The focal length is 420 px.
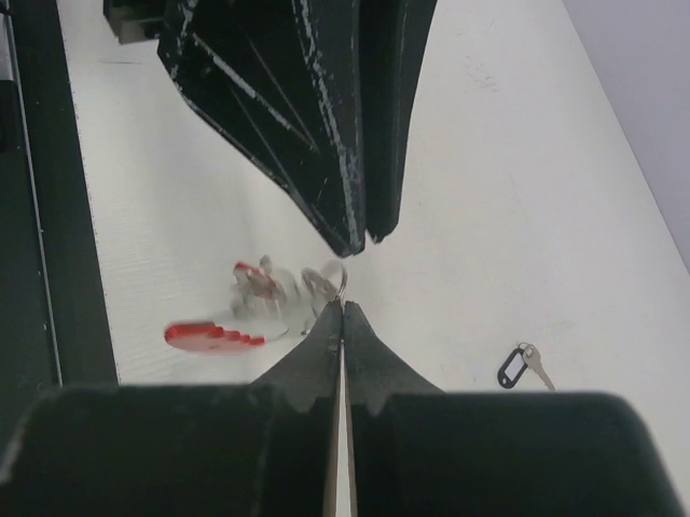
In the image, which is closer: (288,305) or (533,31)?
(288,305)

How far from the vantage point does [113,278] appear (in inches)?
12.73

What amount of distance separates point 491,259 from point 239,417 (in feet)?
1.502

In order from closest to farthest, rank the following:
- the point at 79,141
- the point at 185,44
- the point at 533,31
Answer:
the point at 185,44 < the point at 79,141 < the point at 533,31

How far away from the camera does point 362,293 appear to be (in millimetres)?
393

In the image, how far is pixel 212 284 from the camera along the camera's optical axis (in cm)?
34.8

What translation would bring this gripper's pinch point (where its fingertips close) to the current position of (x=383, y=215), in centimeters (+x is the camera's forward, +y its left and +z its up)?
(0.0, -1.5, 3.5)

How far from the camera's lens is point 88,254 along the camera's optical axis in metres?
0.322

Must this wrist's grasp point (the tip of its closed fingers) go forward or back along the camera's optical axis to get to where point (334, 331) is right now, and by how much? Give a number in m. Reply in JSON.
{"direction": "back", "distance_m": 0.035}

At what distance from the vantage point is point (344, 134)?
114mm

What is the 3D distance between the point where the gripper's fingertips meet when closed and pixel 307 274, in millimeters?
232

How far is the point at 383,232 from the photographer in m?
0.154

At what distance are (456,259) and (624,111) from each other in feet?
1.325

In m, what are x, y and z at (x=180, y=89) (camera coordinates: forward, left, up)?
(0.130, 0.051, 0.054)

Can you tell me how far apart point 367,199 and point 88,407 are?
12.5 centimetres

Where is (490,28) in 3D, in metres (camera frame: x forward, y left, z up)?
(0.578, -0.199, 0.327)

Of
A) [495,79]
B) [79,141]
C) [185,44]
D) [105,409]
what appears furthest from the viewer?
[495,79]

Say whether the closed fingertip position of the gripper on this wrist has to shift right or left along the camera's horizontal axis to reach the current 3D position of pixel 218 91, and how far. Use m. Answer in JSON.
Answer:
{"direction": "left", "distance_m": 0.039}

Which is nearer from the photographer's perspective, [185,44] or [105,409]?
[105,409]

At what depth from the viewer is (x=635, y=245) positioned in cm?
54.9

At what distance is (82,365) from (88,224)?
109 mm

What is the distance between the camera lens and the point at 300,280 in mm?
375

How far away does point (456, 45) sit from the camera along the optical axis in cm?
54.2

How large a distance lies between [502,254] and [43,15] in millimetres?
494

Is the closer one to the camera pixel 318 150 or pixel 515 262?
pixel 318 150

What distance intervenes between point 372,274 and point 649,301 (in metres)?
0.382

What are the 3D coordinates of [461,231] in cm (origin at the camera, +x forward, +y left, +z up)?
(45.5, -12.5, 3.6)
